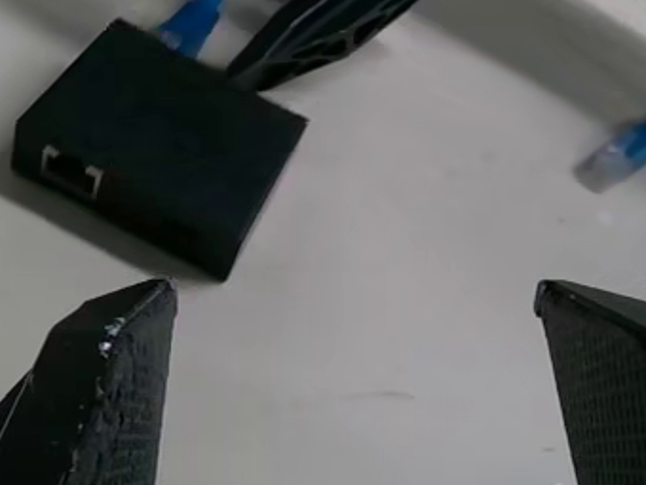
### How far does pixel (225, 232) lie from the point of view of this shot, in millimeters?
The camera is 163 mm from pixel (225, 232).

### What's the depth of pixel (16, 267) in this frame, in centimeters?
Roughly 15.6 cm.

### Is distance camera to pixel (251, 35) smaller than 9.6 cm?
no

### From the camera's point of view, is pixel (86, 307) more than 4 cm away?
yes

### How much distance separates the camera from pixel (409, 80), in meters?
0.235 m, roughly.

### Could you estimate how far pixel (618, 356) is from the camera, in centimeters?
I'd say 8.3 cm.

